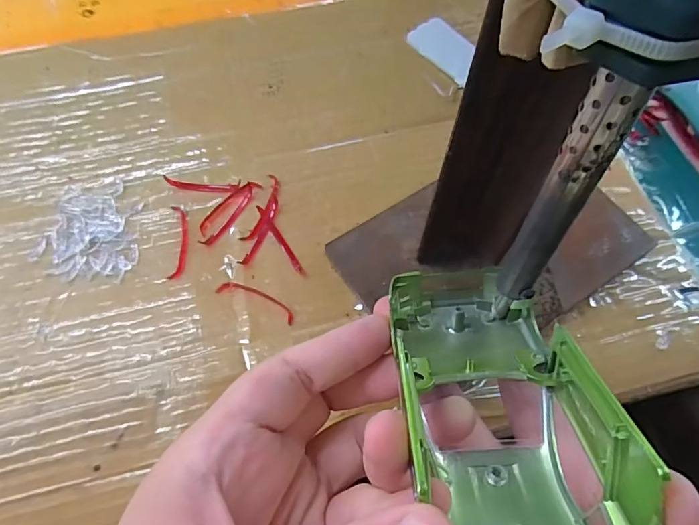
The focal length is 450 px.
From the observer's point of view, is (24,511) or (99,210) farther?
(99,210)

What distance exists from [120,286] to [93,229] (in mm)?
39

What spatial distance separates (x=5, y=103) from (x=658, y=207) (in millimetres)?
419

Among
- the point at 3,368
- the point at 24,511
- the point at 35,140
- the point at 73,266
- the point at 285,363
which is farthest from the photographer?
the point at 35,140

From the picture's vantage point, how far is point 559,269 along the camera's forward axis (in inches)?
9.24

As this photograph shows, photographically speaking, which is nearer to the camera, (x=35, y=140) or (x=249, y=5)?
(x=35, y=140)

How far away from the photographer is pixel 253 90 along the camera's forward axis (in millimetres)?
304

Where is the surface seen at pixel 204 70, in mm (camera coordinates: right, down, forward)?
(-101, -133, 310)

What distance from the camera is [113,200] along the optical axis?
0.862ft

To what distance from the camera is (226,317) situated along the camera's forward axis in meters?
0.24

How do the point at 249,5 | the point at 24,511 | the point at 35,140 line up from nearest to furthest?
the point at 24,511
the point at 35,140
the point at 249,5

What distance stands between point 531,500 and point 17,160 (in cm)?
32.5

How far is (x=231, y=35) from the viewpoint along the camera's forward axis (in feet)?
1.06

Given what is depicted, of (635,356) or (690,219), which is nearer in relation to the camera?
(635,356)

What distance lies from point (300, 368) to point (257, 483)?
37 mm

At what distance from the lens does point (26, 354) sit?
22.6cm

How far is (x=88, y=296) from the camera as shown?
0.791 ft

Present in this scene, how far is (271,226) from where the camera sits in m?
0.26

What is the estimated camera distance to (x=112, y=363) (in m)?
0.23

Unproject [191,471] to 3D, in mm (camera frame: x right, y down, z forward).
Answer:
(-42, 56, 120)

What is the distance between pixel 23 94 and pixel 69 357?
0.627 feet

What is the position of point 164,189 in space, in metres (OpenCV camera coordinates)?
(-0.110, -0.044, 0.266)

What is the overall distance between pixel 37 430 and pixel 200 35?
0.893ft
